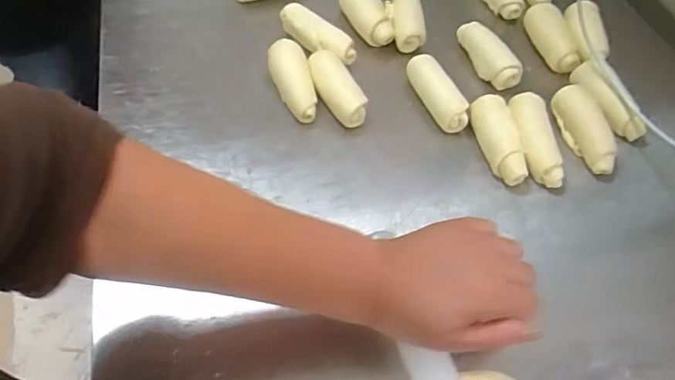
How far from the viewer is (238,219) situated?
28.4cm

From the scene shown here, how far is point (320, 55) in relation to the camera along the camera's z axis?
53.1 centimetres

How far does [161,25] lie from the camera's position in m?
0.580

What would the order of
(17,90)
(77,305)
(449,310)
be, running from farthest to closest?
1. (77,305)
2. (449,310)
3. (17,90)

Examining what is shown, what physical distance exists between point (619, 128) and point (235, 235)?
1.380ft

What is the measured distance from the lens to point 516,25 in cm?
63.1

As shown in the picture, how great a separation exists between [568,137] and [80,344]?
1216mm

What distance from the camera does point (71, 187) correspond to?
0.230 m

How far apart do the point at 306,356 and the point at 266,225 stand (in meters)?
0.134

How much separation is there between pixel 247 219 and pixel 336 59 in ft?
0.938

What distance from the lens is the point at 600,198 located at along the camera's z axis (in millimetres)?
479

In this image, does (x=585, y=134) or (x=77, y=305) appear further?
(x=77, y=305)

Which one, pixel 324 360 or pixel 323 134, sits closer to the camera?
pixel 324 360

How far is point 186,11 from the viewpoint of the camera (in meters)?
0.595

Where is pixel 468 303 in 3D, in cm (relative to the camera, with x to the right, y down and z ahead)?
(8.1, 7.0, 31.5)

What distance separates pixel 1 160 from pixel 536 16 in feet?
1.862

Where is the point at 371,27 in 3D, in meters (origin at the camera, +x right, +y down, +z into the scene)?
(0.037, -0.180, 0.565)

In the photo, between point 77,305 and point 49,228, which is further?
point 77,305

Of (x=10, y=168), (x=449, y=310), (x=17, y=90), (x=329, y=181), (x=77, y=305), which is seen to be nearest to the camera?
(x=10, y=168)

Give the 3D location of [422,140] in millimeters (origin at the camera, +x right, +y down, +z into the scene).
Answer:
(86, -50, 516)

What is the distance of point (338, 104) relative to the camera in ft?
1.578

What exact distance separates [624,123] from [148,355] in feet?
1.582

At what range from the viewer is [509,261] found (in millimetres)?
342
